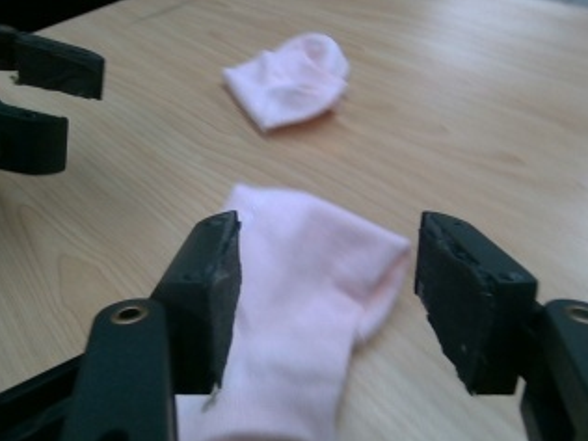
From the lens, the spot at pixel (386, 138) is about 26.4 centimeters away.
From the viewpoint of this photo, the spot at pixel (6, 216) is 24.1 centimeters away.
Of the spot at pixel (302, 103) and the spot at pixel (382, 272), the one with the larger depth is the spot at pixel (302, 103).
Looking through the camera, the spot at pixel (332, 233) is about 17.4 centimeters away.
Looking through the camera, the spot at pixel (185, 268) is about 7.8 centimeters away.
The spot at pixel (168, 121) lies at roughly 29.6 centimeters from the camera.
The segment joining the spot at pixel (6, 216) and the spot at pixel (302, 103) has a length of 19.3 centimeters.
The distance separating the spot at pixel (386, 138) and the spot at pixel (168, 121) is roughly 15.7 centimeters.
